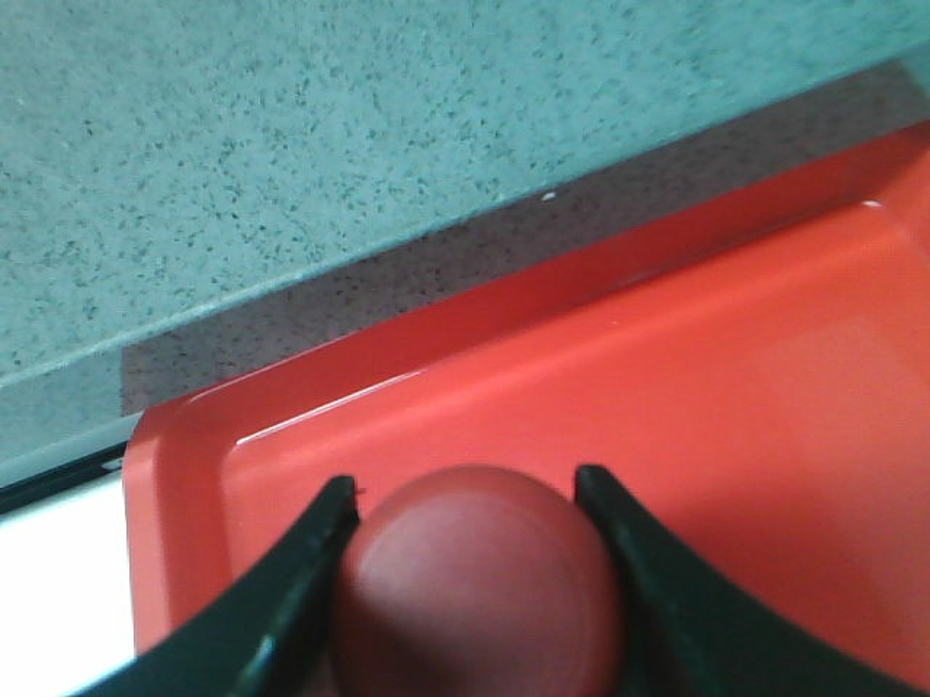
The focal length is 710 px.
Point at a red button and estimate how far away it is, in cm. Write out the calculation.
Location: (480, 581)
Edge pixels: (342, 581), (615, 581)
Apparent span = 615 - 342 = 273 px
Actual span ≈ 3.3 cm
Depth = focal length × actual span / apparent span = 710 × 3.3 / 273 = 8.6 cm
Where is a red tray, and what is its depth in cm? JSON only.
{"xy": [756, 376], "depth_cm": 26.4}
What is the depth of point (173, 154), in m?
0.247
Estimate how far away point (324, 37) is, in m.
0.260
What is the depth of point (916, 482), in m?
0.236
